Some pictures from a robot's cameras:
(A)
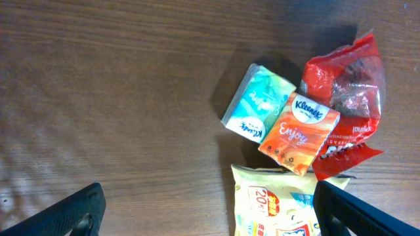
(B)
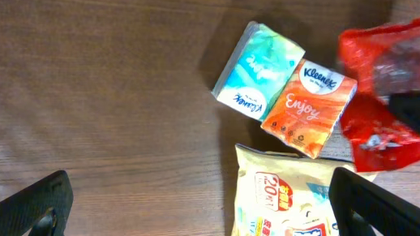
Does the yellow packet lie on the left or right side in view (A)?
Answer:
right
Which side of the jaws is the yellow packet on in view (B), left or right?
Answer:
right
